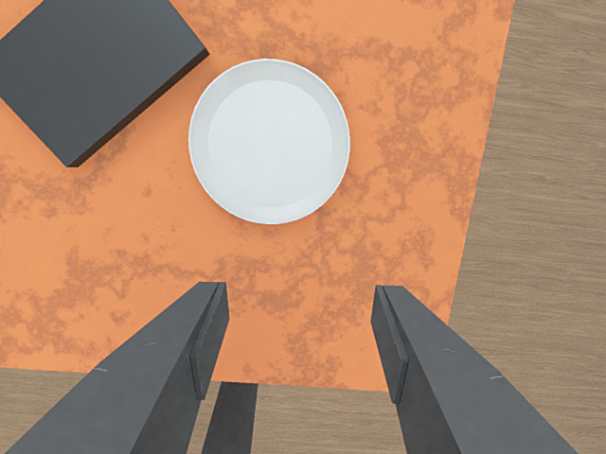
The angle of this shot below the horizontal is 79°.
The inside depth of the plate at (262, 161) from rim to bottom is 1.2 cm.
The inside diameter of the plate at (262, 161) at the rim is 17.3 cm.
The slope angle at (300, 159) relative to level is 0°.
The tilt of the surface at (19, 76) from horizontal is 0°.
